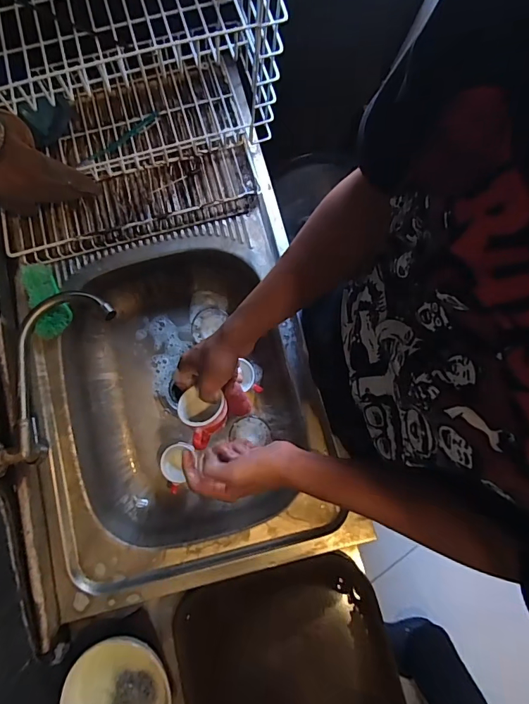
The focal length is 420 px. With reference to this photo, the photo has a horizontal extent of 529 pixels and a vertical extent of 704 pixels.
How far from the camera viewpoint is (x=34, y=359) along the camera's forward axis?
663 mm

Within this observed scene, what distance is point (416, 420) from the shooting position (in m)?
0.329

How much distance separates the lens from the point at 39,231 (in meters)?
0.668

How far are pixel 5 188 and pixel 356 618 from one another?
82.7cm

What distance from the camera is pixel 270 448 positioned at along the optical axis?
530 millimetres

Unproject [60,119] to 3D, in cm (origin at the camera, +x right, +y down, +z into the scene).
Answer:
(-36.3, -41.5, 65.4)

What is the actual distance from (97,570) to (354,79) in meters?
1.096

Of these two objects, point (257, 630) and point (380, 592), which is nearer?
point (257, 630)

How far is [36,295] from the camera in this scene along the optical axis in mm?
638

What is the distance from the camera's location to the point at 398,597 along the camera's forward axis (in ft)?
4.928

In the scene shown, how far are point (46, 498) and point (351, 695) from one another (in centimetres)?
61.8

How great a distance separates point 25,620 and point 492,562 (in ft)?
1.849

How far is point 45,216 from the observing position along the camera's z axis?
669mm

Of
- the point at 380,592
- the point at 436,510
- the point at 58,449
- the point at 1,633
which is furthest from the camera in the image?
the point at 380,592

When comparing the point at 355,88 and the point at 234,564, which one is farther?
the point at 355,88

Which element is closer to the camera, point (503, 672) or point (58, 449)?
point (58, 449)

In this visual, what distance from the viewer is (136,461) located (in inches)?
31.65

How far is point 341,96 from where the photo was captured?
0.939m

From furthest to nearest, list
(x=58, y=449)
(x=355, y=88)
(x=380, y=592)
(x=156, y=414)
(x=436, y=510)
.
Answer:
(x=380, y=592)
(x=355, y=88)
(x=156, y=414)
(x=58, y=449)
(x=436, y=510)

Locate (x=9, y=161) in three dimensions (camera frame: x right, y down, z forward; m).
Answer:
(-0.347, -0.260, 0.502)

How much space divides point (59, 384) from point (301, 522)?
44.8cm

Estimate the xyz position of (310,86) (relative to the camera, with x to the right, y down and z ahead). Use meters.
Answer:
(0.103, -0.618, 0.898)

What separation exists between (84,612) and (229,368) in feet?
1.470
